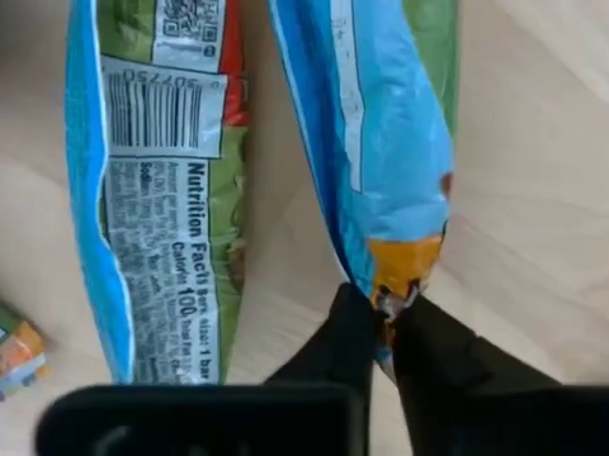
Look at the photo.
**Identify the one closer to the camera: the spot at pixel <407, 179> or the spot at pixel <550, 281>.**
the spot at pixel <407, 179>

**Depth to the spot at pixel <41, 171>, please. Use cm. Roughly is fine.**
about 10 centimeters

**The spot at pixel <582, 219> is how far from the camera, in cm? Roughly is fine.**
about 11 centimeters

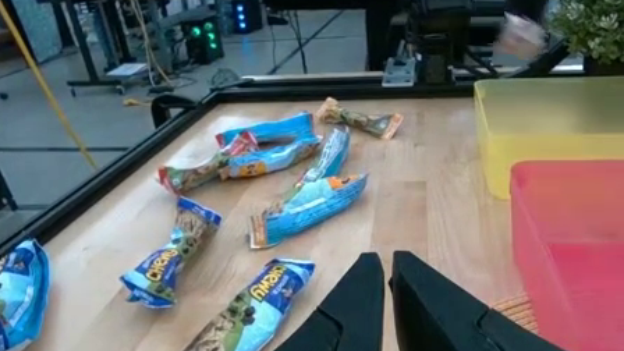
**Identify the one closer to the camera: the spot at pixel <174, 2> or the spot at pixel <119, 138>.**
the spot at pixel <119, 138>

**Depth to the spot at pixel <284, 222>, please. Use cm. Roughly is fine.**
about 40 centimeters

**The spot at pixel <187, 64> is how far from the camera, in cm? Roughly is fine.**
about 419 centimeters

